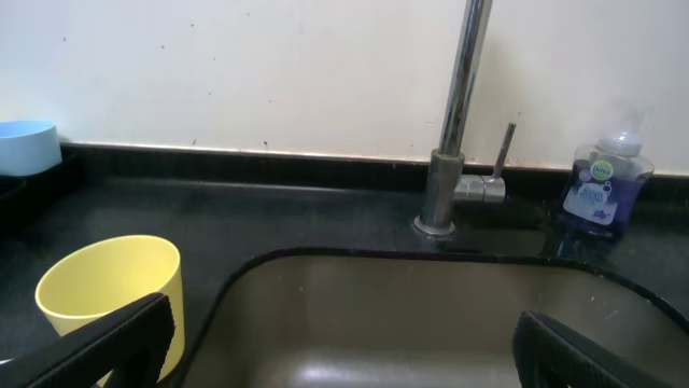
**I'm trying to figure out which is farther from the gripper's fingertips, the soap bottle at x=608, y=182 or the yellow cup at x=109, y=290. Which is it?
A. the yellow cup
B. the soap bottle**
B. the soap bottle

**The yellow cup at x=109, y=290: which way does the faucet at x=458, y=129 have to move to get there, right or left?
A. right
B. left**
B. left

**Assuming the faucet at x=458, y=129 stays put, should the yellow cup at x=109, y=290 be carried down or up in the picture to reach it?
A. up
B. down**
A. up

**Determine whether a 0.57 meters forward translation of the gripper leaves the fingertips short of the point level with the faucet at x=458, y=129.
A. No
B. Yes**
A. No

